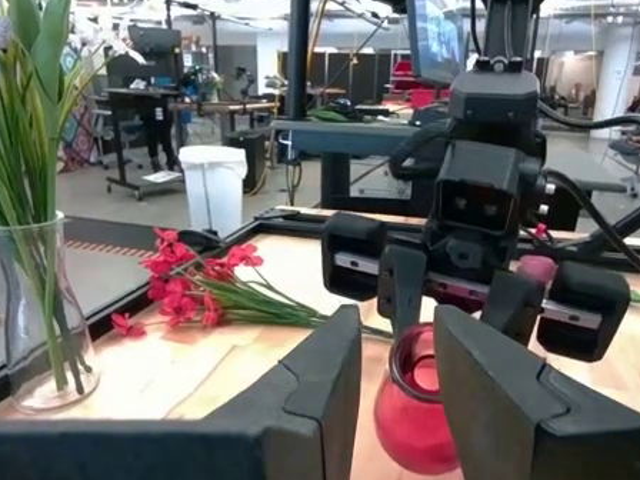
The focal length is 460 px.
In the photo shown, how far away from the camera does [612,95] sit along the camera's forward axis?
441.0 centimetres

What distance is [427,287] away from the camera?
0.939 feet

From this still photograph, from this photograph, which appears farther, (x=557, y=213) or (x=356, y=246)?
(x=557, y=213)

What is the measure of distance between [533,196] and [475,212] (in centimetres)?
3.8

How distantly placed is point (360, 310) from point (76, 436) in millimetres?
472

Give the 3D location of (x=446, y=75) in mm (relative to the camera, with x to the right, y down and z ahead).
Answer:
(306, -398, 1093)

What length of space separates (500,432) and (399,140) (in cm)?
98.0

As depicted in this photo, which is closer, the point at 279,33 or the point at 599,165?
the point at 599,165

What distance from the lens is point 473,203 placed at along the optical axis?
0.27 meters

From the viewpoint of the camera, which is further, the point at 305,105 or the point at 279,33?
the point at 279,33

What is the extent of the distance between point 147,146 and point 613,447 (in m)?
5.09

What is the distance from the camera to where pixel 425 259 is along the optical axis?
0.28 m

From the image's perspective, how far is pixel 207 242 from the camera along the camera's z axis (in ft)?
2.08

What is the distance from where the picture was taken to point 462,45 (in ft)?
3.81

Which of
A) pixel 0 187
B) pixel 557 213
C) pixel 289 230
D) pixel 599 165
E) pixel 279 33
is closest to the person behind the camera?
pixel 0 187

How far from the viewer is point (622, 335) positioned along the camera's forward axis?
1.457ft

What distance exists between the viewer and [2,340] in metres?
2.06

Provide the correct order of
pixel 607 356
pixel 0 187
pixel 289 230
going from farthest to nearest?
pixel 289 230 > pixel 607 356 > pixel 0 187

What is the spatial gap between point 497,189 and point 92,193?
4782mm

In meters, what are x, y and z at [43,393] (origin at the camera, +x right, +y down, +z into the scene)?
(-0.201, 0.113, 0.352)

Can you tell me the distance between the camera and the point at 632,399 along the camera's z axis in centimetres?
35.0

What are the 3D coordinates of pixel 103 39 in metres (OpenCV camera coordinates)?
(-0.151, -0.141, 0.335)

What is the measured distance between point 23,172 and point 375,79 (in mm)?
4495
